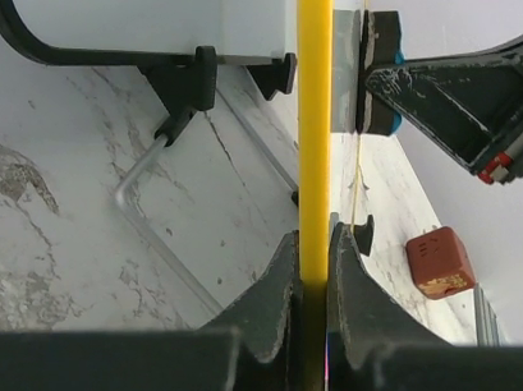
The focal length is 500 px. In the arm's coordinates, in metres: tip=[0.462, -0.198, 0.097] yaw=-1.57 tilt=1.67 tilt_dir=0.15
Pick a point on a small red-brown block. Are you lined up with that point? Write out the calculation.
Small red-brown block: pixel (437, 258)
Where the gripper would land, going straight down: (111, 338)
Offset right in the picture ~ 0.328 m
Offset up in the picture ~ 0.262 m
Picture right, in the arm's axes = (cos(yaw), sin(yaw)) = (cos(-1.57), sin(-1.57)) = (0.001, -1.000)
Picture up, in the arm's axes = (-sin(yaw), cos(yaw)) = (1.000, 0.001)
Move = offset right * picture right + offset up * picture up = 0.328 * (0.001, -1.000) + 0.262 * (1.000, 0.001) = (0.262, -0.328) m
New position = tip + move = (0.462, -0.198) + (0.262, -0.328) = (0.724, -0.526) m
Distance to move = sqrt(0.262**2 + (-0.328)**2) = 0.420 m
Lined up (within 0.02 m)? 0.420 >= 0.02, so no
